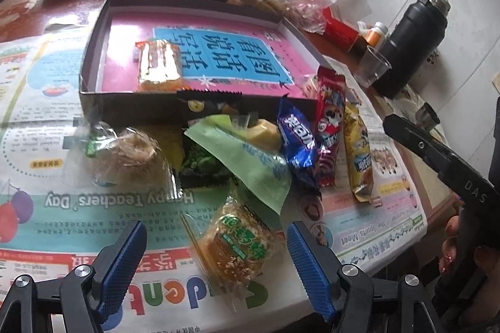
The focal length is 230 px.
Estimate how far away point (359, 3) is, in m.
0.388
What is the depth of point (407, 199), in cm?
24.8
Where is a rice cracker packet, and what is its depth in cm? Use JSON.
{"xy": [238, 240], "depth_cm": 12.7}
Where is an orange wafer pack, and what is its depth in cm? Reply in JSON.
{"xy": [158, 66], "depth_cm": 17.8}
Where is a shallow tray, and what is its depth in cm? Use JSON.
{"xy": [93, 64], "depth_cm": 18.3}
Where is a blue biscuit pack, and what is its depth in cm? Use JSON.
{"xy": [296, 139], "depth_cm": 16.5}
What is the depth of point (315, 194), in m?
0.196
